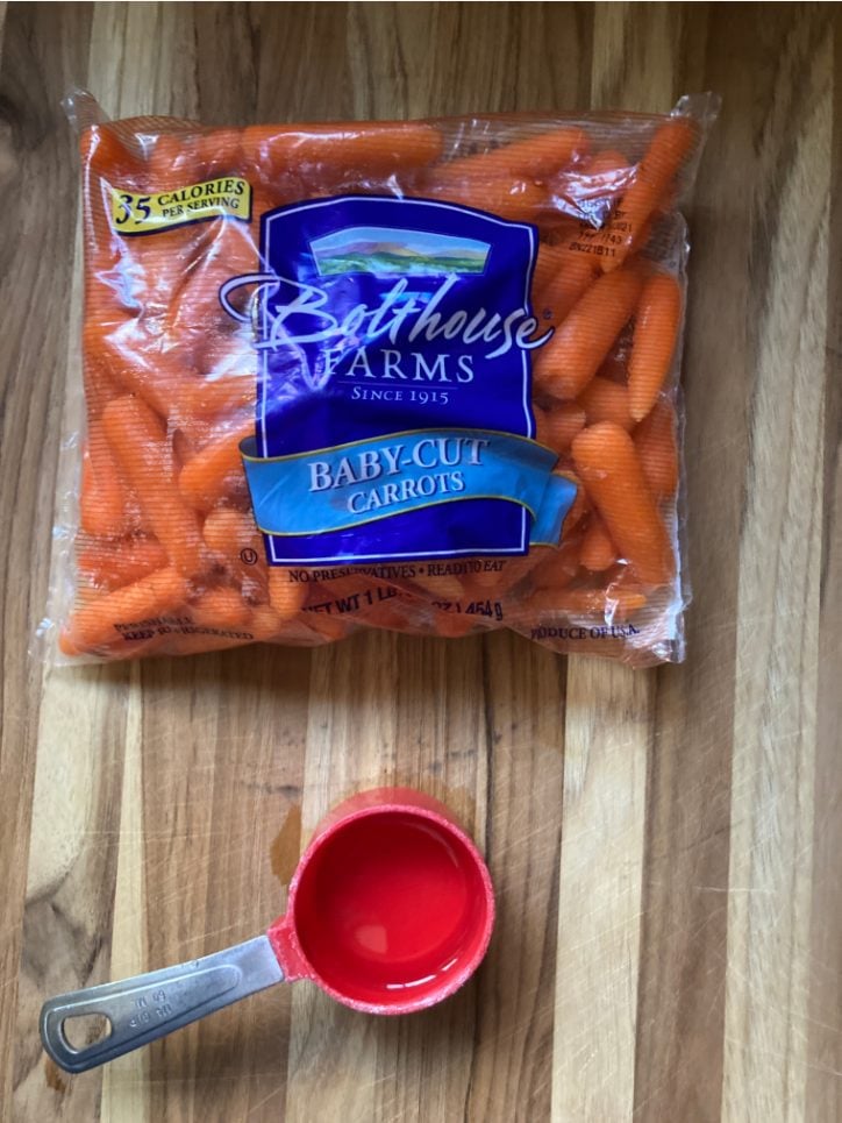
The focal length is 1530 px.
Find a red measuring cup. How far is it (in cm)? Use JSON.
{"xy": [330, 931], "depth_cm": 48.8}
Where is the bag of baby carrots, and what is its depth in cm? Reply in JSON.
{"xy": [378, 383], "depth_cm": 45.4}
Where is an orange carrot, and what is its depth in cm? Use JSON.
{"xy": [347, 144], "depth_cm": 46.6}
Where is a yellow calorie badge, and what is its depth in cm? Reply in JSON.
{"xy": [180, 205], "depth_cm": 46.5}
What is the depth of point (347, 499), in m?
0.457
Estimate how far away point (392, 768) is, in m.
0.500
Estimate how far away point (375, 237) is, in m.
0.461
